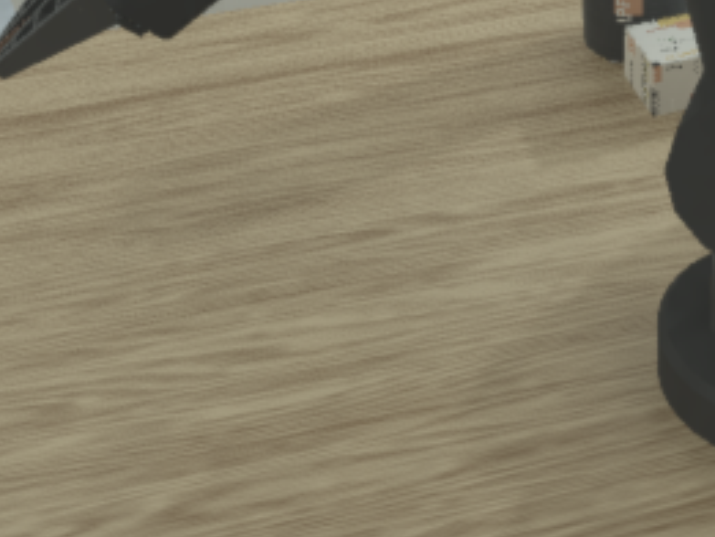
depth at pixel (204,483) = 49 cm.
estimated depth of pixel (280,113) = 70 cm.
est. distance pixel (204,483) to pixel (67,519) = 6 cm.
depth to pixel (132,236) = 63 cm.
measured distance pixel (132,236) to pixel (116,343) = 8 cm.
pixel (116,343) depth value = 57 cm.
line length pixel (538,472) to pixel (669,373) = 7 cm.
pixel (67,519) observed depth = 49 cm.
